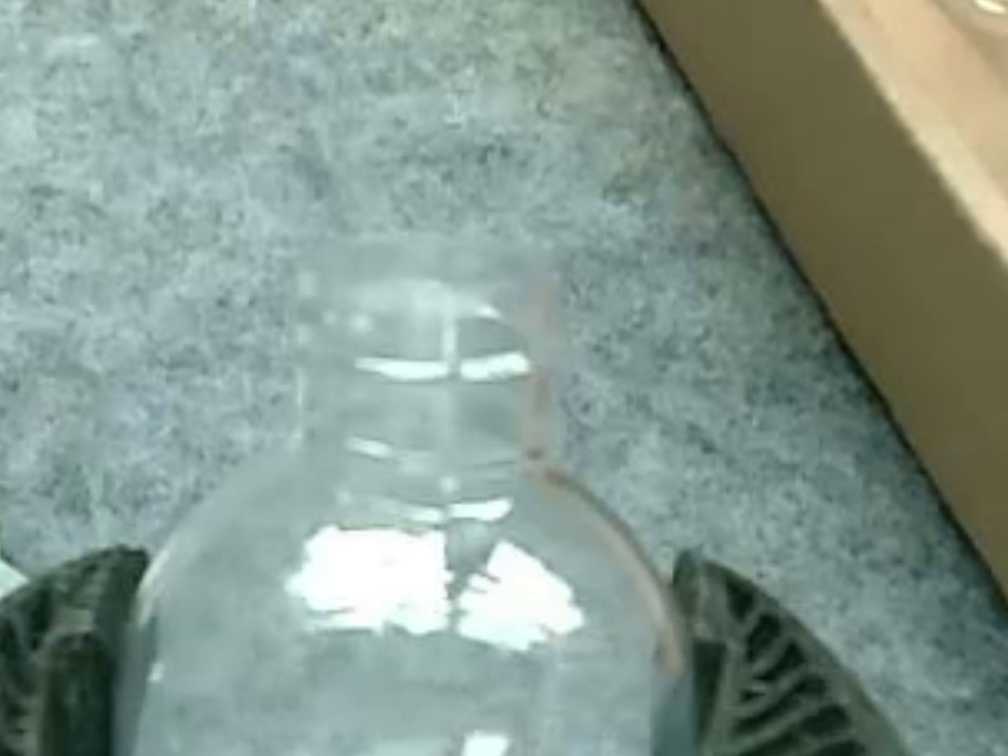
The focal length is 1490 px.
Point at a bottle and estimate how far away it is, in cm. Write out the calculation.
Location: (402, 711)
Opposite edges: (124, 671), (684, 671)
Size in pixels = 684 - 124 = 560 px
True size ≈ 4.2 cm
Distance from the camera = focal length × true size / size in pixels = 1490 × 4.2 / 560 = 11.2 cm
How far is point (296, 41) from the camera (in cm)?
23.0
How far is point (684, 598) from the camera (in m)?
0.119
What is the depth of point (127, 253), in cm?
21.2
